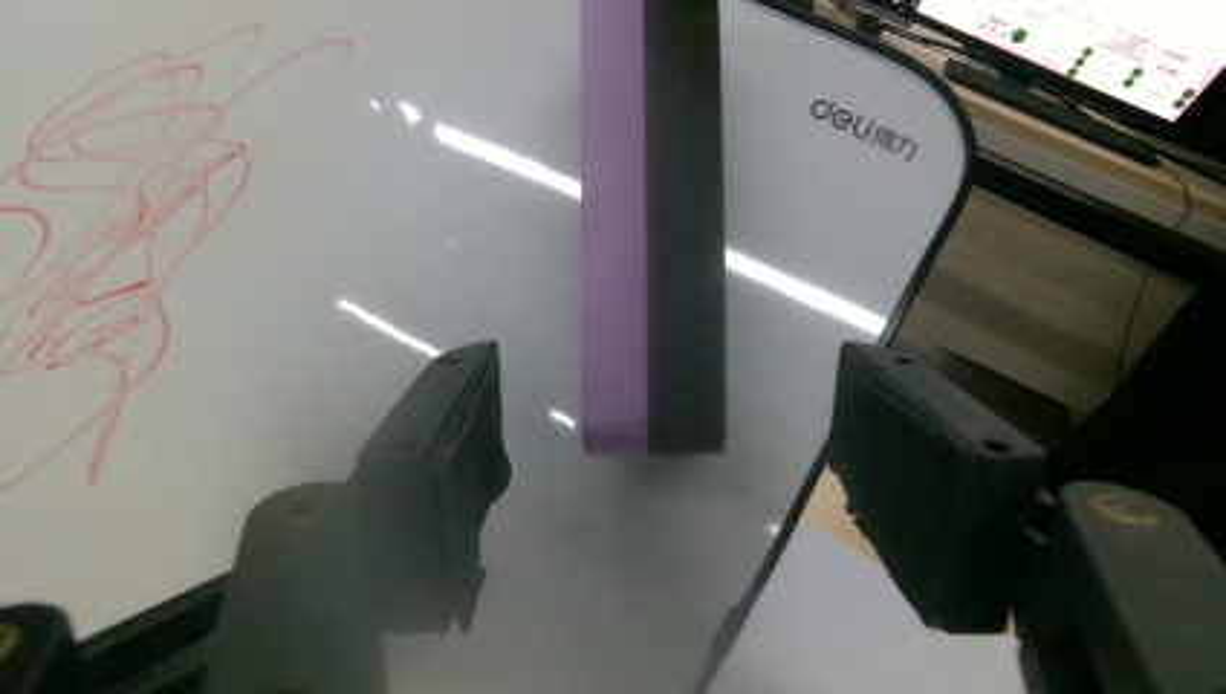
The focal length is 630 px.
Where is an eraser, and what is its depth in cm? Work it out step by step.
Position in the image: (652, 218)
Edges: (582, 228), (724, 228)
Apparent span = 724 - 582 = 142 px
True span: about 2.7 cm
Depth = focal length * true span / apparent span = 630 * 2.7 / 142 = 12.0 cm
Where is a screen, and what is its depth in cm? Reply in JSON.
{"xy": [1100, 44], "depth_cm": 132.5}
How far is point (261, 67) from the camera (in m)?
0.188
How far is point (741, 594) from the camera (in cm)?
16.2
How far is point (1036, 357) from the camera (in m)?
1.425
